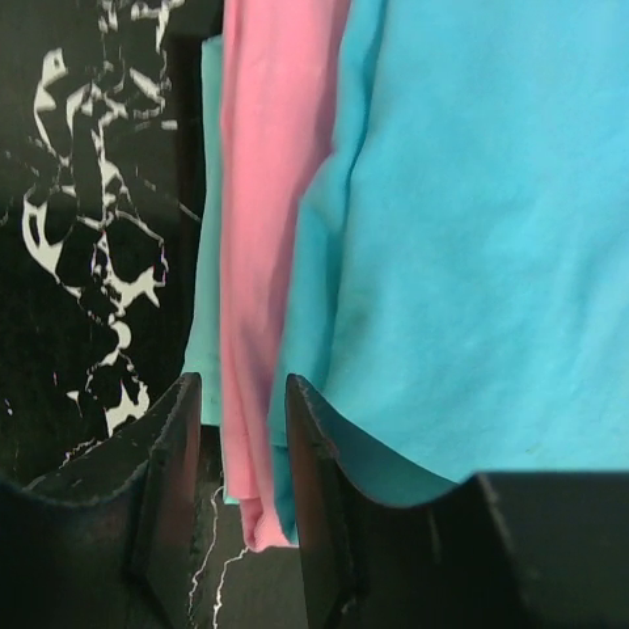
distance left right from fingers to the blue cloth at pixel (473, 315)?
=> right: 7.4 centimeters
Determine whether the pink shirt at pixel (282, 45) is within 20 centimeters of the end-effector fingertips. Answer yes or no.
=> yes
Forward distance along the approach axis, fingertips to the blue cloth at pixel (473, 315)?
=> 2.5 centimeters
